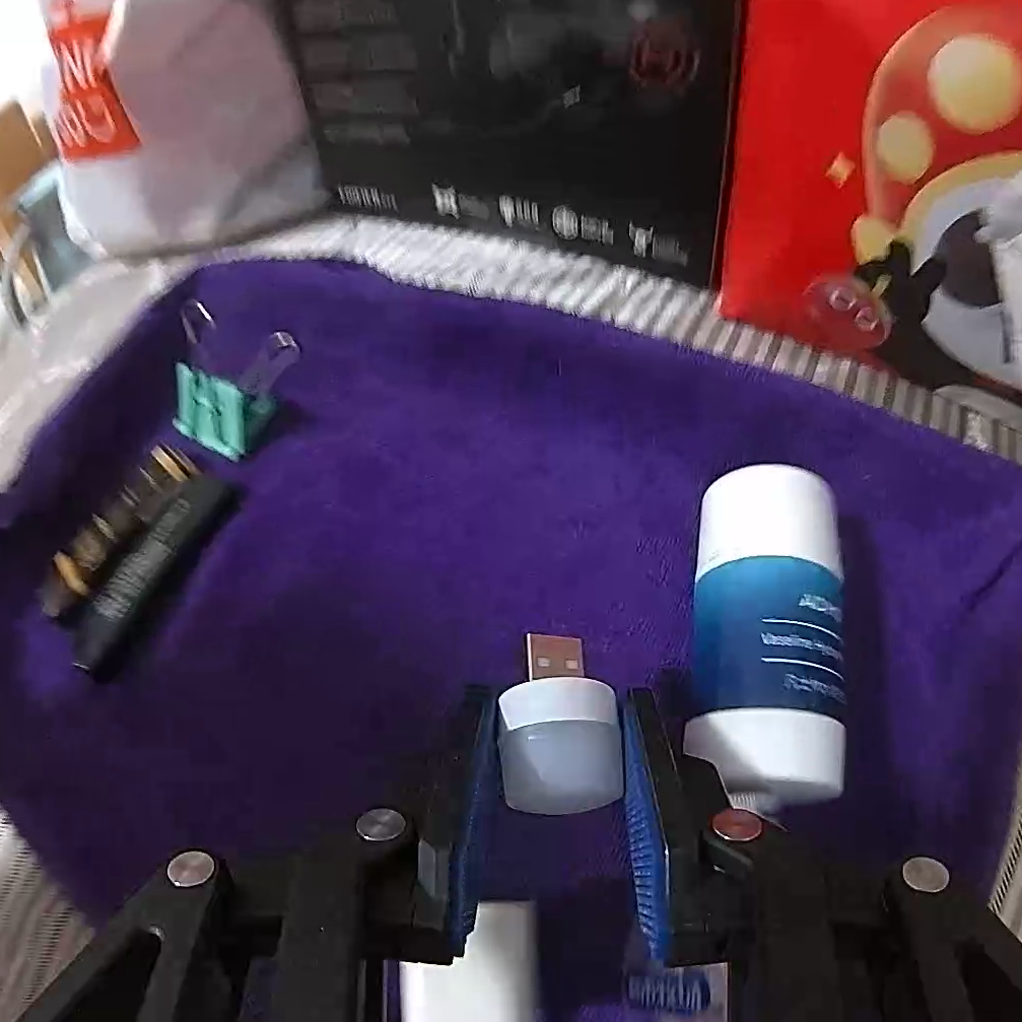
Tell me how wide the small white USB light near column 555, row 739 is. Report lengths in inches. Tell me briefly. Somewhere near 0.9 inches.
What distance is the small white USB light near column 555, row 739 from the camera at? Report lengths in inches. Tell me briefly. Roughly 4.2 inches.
Check the length of the small white USB light near column 555, row 739. Report lengths in inches. Tell me briefly. That's around 1.4 inches.
Checking: how far is the small white USB light near column 555, row 739 from the white charger plug near column 466, row 992? Report lengths in inches. Tell me briefly. Estimated: 2.2 inches.
